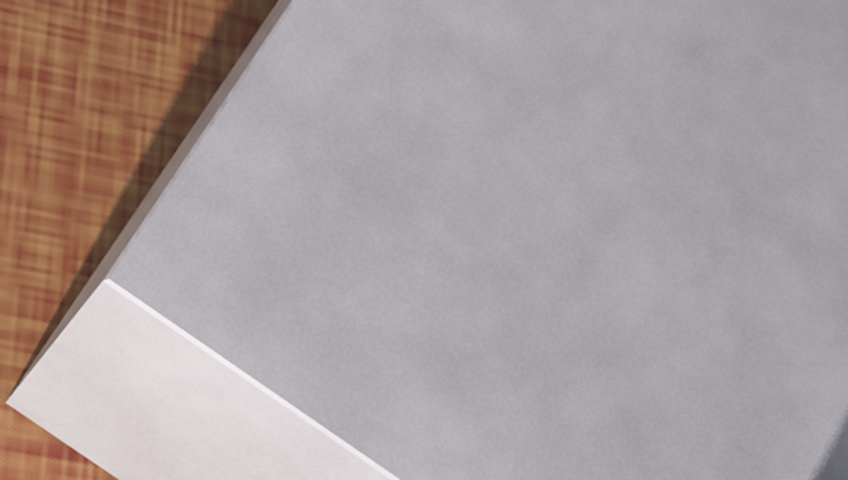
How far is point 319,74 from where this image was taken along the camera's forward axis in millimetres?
581

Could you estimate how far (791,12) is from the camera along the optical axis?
2.134 feet

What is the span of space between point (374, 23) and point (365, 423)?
0.102 metres

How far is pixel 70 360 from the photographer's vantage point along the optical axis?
1.870 feet

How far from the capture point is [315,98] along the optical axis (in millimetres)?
578

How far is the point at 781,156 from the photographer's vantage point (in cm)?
62.9

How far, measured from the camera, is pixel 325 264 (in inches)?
22.09

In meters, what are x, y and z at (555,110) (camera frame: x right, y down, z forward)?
(0.032, -0.031, 0.606)

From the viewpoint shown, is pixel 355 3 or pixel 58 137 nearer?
pixel 355 3

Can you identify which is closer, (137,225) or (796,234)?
(137,225)

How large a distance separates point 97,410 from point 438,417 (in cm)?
8.3

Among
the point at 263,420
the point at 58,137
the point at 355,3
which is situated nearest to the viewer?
the point at 263,420

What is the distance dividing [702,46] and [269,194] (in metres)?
0.132

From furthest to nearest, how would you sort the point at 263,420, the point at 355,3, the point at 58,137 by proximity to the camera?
the point at 58,137
the point at 355,3
the point at 263,420

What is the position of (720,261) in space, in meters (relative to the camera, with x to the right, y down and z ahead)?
(0.072, 0.005, 0.608)

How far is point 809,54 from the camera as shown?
647mm

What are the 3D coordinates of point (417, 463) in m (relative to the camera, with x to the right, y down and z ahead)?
(-0.001, 0.049, 0.550)

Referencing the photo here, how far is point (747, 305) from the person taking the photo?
1.988 ft

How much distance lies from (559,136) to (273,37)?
0.075 meters

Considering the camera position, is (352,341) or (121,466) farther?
(121,466)

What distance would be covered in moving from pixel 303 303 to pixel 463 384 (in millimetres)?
41

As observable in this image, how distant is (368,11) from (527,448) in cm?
11.2

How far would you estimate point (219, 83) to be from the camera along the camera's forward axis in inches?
26.10
